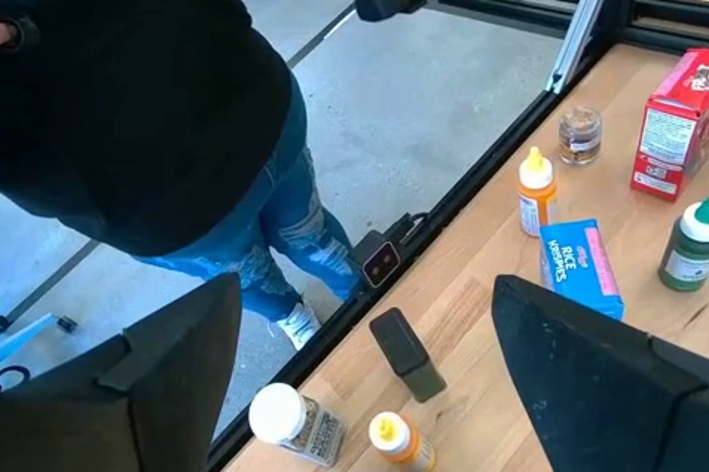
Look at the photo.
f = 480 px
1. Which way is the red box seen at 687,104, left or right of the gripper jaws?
Right
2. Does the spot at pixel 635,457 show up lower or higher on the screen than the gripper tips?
Lower
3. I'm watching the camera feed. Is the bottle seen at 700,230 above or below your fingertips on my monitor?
Above
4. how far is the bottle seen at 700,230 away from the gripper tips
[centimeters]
36.5 cm
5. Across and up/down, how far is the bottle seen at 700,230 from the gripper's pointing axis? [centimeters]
Right: 26.8 cm, down: 8.1 cm
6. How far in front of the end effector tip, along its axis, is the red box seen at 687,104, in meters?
0.297 m
